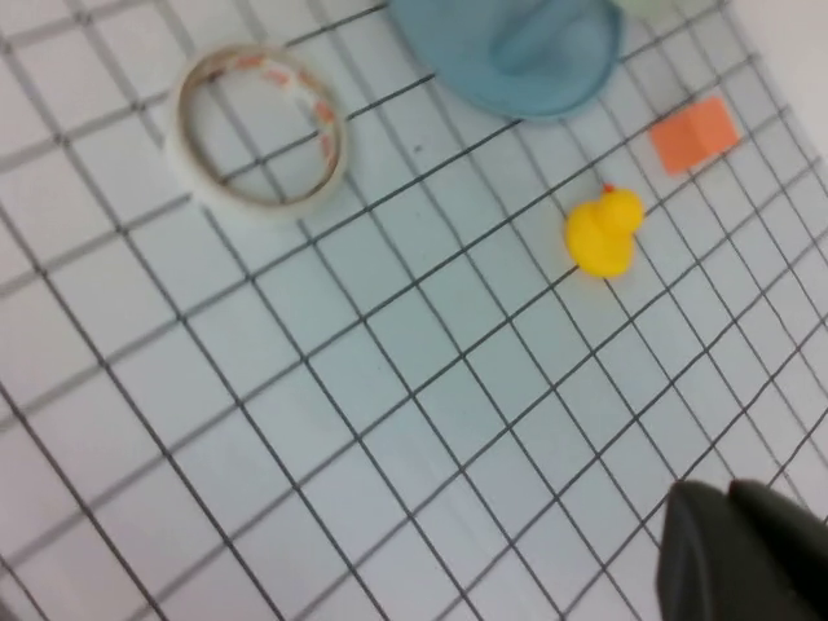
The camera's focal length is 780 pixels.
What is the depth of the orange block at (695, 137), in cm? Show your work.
Physical span ≈ 3.6 cm
Opposite edges: (682, 110), (706, 158)
Span in pixels = √((706 - 682)² + (158 - 110)²) = 54 px
Distance from the camera = focal length · physical span / span in pixels = 780 · 3.6 / 54 = 52.0 cm
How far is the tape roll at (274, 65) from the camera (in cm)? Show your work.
Physical span ≈ 9.0 cm
Opposite edges: (171, 117), (347, 146)
Span in pixels = √((347 - 171)² + (146 - 117)²) = 178 px
Distance from the camera = focal length · physical span / span in pixels = 780 · 9.0 / 178 = 39.4 cm
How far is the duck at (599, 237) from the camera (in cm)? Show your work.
Physical span ≈ 5.6 cm
Opposite edges: (590, 273), (614, 186)
Span in pixels = √((614 - 590)² + (273 - 186)²) = 90 px
Distance from the camera = focal length · physical span / span in pixels = 780 · 5.6 / 90 = 48.5 cm
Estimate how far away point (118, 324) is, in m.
0.361
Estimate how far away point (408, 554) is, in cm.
40.8
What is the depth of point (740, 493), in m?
0.107
